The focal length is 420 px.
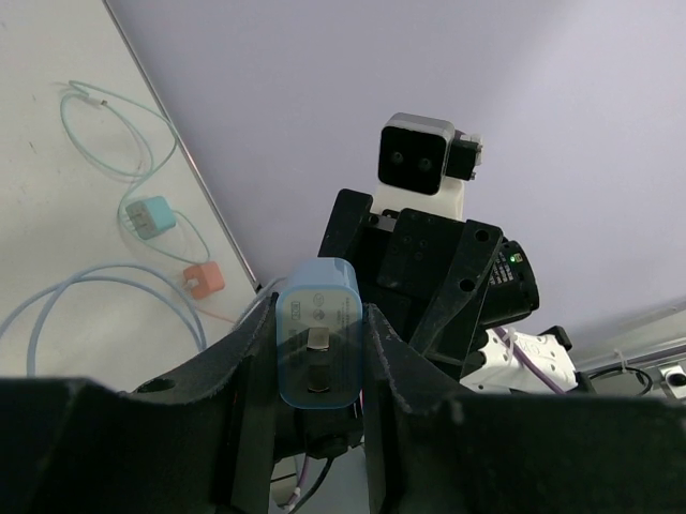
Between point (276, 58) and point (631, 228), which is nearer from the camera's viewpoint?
point (276, 58)

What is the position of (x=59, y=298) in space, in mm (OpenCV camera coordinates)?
(-243, 33, 358)

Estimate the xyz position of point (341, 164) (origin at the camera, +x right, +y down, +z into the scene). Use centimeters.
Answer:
(0.0, -16.2, 71.1)

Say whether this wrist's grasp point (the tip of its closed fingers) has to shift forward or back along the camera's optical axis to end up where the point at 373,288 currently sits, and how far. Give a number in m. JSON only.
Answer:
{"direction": "forward", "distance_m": 0.099}

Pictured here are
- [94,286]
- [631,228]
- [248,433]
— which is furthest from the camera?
[631,228]

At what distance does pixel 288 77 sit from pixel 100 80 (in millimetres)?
274

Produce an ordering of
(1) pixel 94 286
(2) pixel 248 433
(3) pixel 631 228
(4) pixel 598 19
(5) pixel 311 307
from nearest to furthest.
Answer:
1. (2) pixel 248 433
2. (5) pixel 311 307
3. (1) pixel 94 286
4. (4) pixel 598 19
5. (3) pixel 631 228

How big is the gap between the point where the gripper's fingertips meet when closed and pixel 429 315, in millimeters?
69

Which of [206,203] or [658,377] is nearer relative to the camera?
[206,203]

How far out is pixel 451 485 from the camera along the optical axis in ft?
0.120

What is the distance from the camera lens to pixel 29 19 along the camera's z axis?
44.0cm

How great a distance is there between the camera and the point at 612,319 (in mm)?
777

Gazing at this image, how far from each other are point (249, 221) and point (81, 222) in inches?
14.34

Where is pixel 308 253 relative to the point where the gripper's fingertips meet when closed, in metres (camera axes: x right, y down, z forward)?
(-0.055, -0.030, 0.625)

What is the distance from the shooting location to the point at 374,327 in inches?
4.48

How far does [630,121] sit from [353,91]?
17.31 inches

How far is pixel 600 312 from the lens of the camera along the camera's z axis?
2.537 ft

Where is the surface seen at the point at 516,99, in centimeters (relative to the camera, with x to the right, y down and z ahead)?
(27.4, -25.2, 65.2)

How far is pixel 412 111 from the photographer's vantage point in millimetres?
670

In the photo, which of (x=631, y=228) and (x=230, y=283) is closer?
(x=230, y=283)

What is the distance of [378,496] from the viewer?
0.244 feet

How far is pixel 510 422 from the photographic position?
0.107 ft

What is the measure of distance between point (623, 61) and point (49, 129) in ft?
2.496

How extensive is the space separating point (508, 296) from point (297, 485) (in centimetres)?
44.4

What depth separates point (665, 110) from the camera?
25.29 inches

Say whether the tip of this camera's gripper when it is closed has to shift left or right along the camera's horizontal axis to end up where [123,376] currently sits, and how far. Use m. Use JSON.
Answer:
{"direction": "left", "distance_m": 0.200}

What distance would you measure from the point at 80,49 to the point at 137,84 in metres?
0.095
